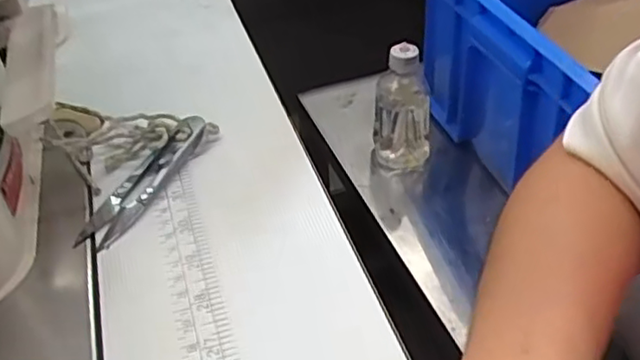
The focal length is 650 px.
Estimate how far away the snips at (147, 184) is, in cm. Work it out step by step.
Endpoints: (199, 116), (76, 247)
Real span ≈ 9.8 cm
Span in pixels = √((199 - 76)² + (247 - 116)²) = 180 px
Distance from the camera = focal length · real span / span in pixels = 650 · 9.8 / 180 = 35.4 cm
